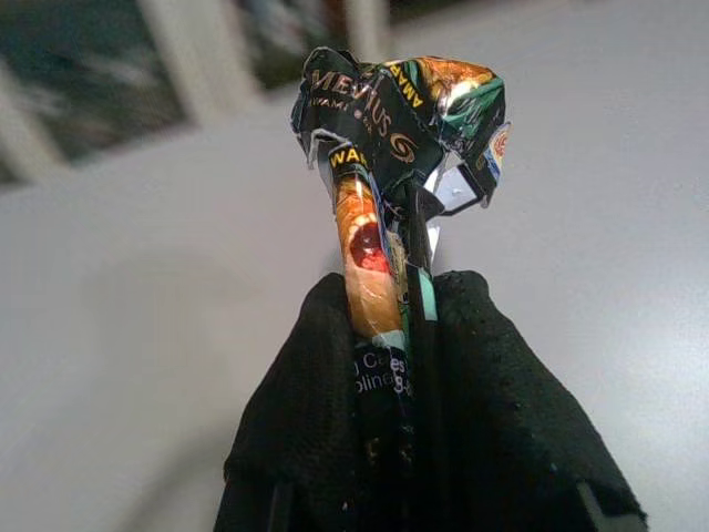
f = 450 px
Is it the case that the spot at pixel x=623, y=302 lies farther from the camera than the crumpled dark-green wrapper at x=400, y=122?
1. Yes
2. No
1
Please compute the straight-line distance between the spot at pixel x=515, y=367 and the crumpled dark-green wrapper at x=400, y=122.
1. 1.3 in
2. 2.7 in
2
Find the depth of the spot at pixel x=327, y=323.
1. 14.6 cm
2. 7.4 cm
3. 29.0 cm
2
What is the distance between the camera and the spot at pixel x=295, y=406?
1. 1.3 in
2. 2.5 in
2
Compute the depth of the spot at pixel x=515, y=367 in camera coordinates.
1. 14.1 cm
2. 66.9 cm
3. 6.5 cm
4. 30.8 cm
3
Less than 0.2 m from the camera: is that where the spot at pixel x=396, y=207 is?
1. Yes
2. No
1
